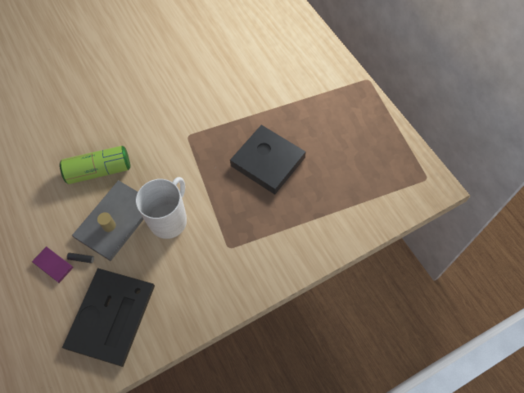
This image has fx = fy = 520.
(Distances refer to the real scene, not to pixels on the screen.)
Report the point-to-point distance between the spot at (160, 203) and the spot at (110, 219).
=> 0.11 meters
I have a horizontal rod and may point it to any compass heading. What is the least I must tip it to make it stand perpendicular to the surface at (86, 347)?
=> 90 degrees
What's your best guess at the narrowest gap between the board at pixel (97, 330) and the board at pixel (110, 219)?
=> 0.02 meters
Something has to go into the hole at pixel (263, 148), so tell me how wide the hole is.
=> 0.03 meters
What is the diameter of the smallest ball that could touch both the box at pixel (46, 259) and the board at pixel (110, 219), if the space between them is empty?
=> 0.04 meters
